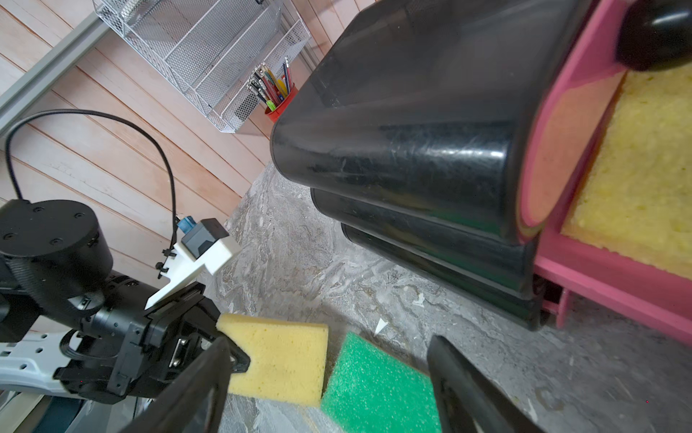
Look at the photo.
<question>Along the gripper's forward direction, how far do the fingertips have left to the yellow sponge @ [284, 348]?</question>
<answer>9.9 cm.</answer>
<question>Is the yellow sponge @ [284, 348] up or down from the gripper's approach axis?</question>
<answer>Move the gripper down.</answer>
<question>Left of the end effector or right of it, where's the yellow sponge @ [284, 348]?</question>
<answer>Confirmed: left.</answer>
